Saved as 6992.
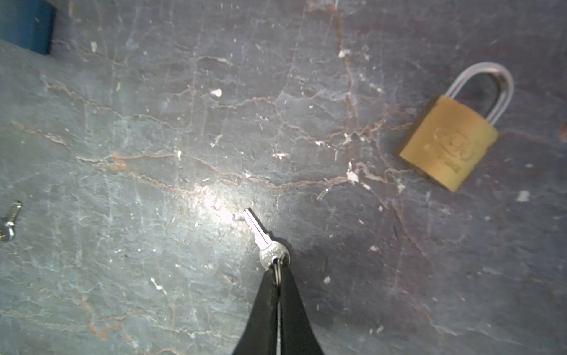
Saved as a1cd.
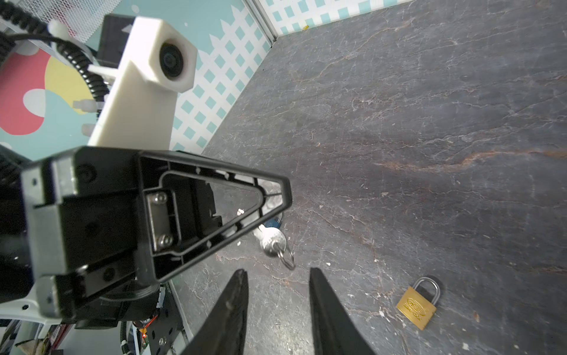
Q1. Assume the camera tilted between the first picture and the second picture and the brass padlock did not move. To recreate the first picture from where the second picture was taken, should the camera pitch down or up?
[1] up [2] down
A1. 2

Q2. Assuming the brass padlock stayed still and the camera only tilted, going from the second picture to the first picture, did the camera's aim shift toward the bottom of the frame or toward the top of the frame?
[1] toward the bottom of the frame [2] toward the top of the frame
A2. 1

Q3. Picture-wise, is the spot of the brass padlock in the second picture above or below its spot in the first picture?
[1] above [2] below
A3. 2

